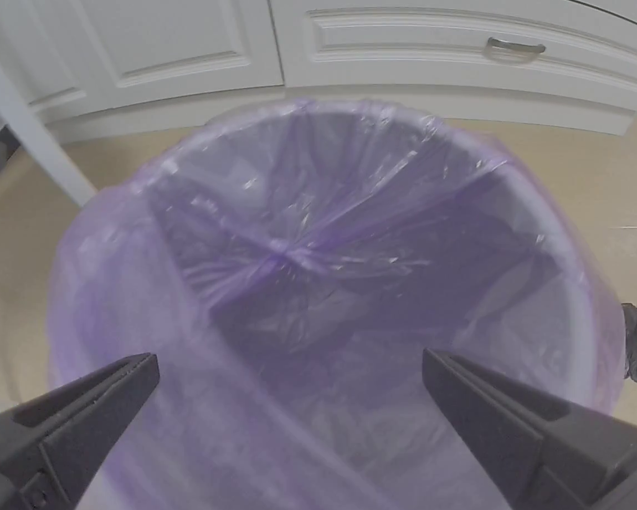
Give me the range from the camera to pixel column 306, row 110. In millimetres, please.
159

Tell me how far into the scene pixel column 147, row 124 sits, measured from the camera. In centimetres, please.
53.9

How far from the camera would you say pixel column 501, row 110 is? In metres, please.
0.471

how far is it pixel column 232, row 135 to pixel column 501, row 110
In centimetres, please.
55.4

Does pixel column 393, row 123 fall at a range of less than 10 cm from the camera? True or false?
False

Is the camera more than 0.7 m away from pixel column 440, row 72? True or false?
False

